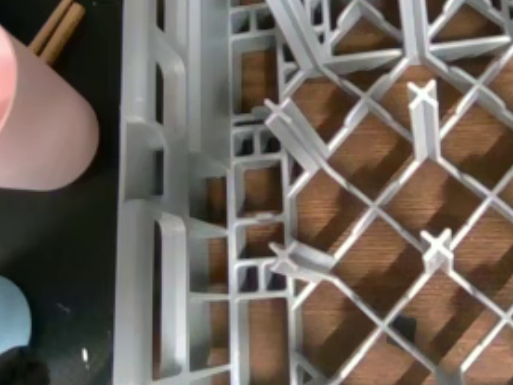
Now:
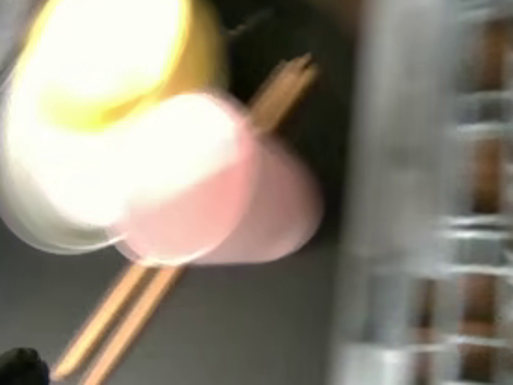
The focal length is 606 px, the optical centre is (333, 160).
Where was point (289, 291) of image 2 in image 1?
[77, 215]
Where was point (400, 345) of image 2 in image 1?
[178, 213]
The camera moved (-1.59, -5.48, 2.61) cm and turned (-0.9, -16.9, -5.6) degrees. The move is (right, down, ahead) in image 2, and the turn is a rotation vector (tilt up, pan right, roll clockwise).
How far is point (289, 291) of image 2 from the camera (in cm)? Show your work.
Same point in image 1: (77, 215)
Lens distortion: small
Without the rotation = (77, 215) rotated by (0.9, 16.9, 5.6) degrees = (266, 187)
Disparity in y = 187 - 291 = -104 px
Pixels from centre = 187 - 160 = 27 px
Depth = (focal length * move down - pixels from centre * move ahead) / disparity = (606 * (-5.48) - 27 * 2.61) / (-104) = (-3320.88 - 70.47) / (-104) = -3391.35 / (-104) = 32.6 cm
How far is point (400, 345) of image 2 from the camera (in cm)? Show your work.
Same point in image 1: (178, 213)
Lens distortion: small
Without the rotation = (178, 213) rotated by (0.9, 16.9, 5.6) degrees = (356, 196)
Disparity in y = 196 - 345 = -149 px
Pixels from centre = 196 - 160 = 36 px
Depth = (focal length * move down - pixels from centre * move ahead) / disparity = (606 * (-5.48) - 36 * 2.61) / (-149) = (-3320.88 - 93.96) / (-149) = -3414.84 / (-149) = 22.9 cm
